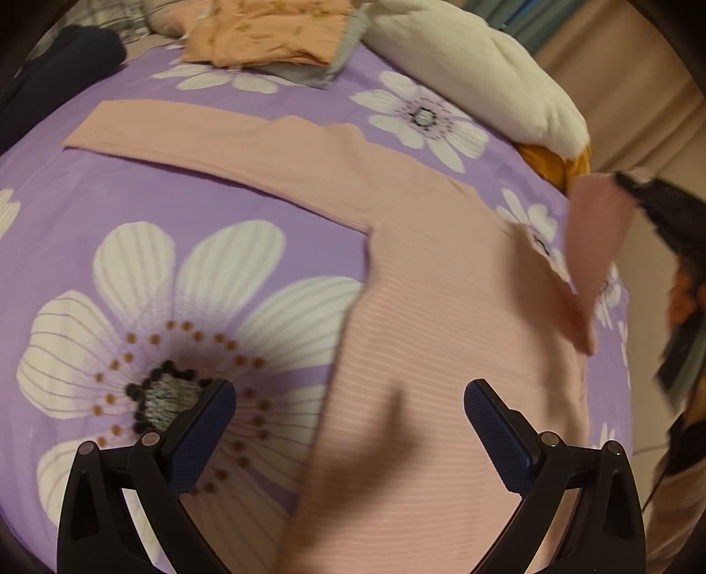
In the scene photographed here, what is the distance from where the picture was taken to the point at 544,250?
394 mm

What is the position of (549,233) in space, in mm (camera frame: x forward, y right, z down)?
(436, 402, -142)

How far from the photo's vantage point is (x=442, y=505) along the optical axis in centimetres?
14.0

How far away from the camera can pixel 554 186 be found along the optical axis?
1.444ft

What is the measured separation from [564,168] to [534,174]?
0.09m

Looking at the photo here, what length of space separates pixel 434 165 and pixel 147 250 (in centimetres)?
35.4

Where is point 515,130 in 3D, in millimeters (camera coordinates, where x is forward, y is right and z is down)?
(365, 307, -325)

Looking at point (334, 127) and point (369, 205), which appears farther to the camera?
point (334, 127)

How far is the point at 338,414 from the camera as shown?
14.8 cm

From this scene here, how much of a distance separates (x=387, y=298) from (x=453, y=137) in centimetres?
38.1

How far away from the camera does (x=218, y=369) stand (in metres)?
0.13

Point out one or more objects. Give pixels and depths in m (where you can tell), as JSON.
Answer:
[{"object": "dark garment", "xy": [66, 61]}, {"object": "purple flowered bedspread", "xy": [146, 198], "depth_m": 0.150}]

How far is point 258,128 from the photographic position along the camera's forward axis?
8.70 inches

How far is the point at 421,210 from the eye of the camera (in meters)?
0.26

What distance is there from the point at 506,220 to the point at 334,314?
332 millimetres

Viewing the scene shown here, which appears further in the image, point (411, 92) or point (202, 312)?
point (411, 92)

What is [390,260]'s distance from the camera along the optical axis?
208mm

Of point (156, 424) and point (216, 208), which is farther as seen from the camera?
point (216, 208)
